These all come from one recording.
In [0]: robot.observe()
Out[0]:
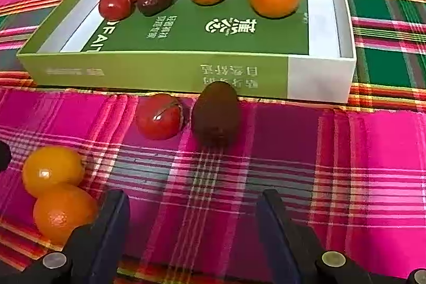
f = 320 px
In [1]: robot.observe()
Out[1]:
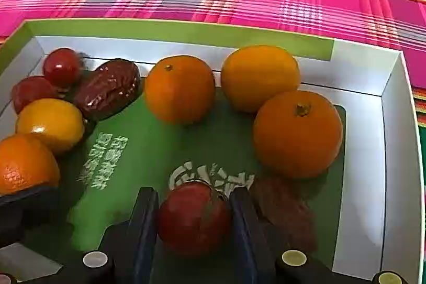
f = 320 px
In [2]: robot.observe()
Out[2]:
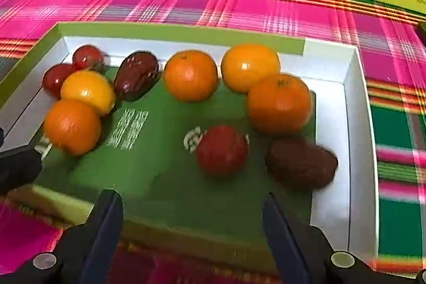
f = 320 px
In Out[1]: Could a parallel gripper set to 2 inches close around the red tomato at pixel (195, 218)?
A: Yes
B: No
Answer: A
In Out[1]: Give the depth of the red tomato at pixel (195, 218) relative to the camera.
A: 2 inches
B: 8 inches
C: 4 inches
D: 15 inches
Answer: C
